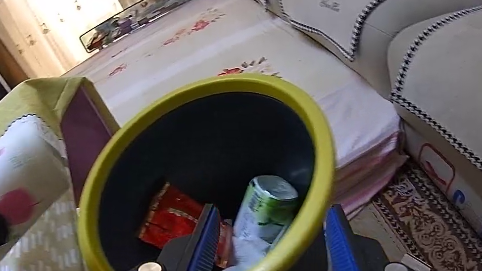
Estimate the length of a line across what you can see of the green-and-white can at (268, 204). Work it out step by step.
Real span ≈ 7.5 cm
Opposite edges: (257, 237), (279, 177)
Apparent span = √((279 - 257)² + (237 - 177)²) = 64 px
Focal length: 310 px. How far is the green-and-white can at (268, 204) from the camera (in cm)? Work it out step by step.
Depth = focal length × real span / apparent span = 310 × 7.5 / 64 = 36.3 cm
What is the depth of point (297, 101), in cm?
24.6
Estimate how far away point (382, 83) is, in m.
0.80
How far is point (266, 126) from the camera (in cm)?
30.2
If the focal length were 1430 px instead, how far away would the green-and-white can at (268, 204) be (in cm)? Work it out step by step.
Depth = focal length × real span / apparent span = 1430 × 7.5 / 64 = 167.6 cm
